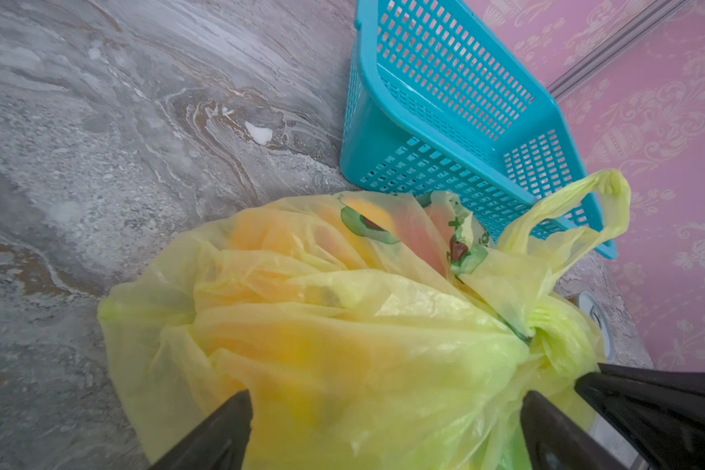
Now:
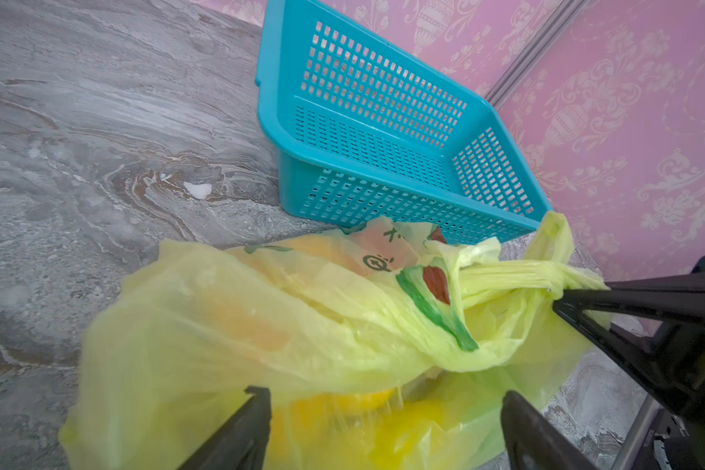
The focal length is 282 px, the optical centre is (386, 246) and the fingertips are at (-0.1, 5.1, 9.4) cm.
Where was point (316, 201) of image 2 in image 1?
[382, 172]
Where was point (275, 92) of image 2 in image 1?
[375, 39]
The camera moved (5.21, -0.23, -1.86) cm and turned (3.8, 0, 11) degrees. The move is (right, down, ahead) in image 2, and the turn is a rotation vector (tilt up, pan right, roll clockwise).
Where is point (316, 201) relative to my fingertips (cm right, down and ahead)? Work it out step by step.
In image 1: (382, 172)
Lens distortion: small
Corrected for the turn = (382, 172) rotated by (-3.8, 0, -11) degrees = (370, 194)
Parallax in x = 370 - 316 = 54 px
Pixels from centre = 370 - 386 = -16 px
Depth = (focal length × move right - pixels from centre × move ahead) / parallax = (282 × 5.21 - (-16) × (-1.86)) / 54 = (1469.22 - 29.76) / 54 = 1439.46 / 54 = 26.7 cm
Right of the camera ≈ -6.6 cm
Down from the camera ≈ -3.9 cm
Offset = (right, down, depth) - fingertips = (-6.6, -3.9, 26.7) - (-0.1, 5.1, 9.4) = (-6.5, -9.0, 17.3) cm
Between the fingers? no
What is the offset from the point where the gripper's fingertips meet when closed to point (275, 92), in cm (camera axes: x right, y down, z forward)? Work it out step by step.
In image 1: (375, 39)
Lens distortion: small
Corrected for the turn = (375, 39) rotated by (-3.8, 0, -11) degrees = (340, 72)
Parallax in x = 340 - 275 = 65 px
Pixels from centre = 340 - 386 = -46 px
Depth = (focal length × move right - pixels from centre × move ahead) / parallax = (282 × 5.21 - (-46) × (-1.86)) / 65 = (1469.22 - 85.56) / 65 = 1383.66 / 65 = 21.3 cm
Right of the camera ≈ -8.3 cm
Down from the camera ≈ -10.9 cm
Offset = (right, down, depth) - fingertips = (-8.3, -10.9, 21.3) - (-0.1, 5.1, 9.4) = (-8.2, -16.0, 11.9) cm
Between the fingers? no
